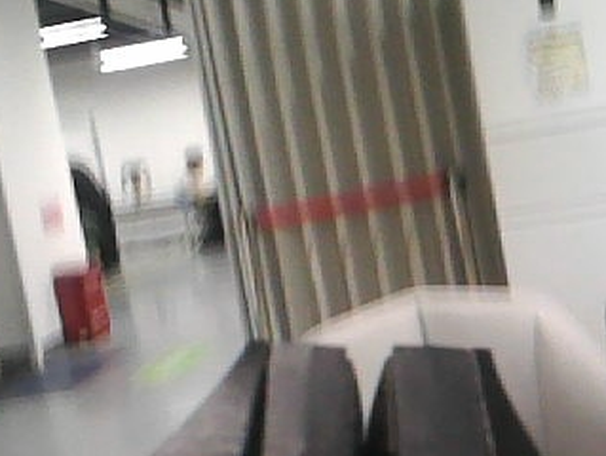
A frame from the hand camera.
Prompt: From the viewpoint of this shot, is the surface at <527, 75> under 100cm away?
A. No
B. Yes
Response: A

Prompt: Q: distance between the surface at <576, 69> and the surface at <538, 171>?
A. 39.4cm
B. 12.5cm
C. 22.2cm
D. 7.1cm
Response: A

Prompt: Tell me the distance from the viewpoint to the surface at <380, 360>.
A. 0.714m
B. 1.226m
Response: B

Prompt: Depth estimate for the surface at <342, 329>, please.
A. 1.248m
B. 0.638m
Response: A

